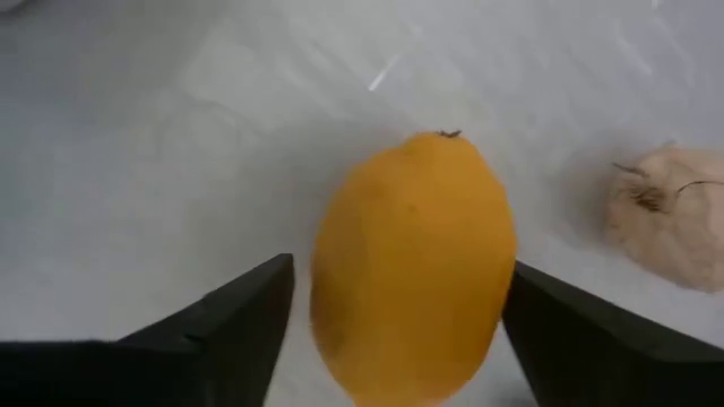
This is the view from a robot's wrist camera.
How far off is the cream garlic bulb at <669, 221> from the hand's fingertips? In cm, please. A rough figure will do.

Approximately 8 centimeters.

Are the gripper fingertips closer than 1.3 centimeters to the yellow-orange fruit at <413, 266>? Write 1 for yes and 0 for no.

0

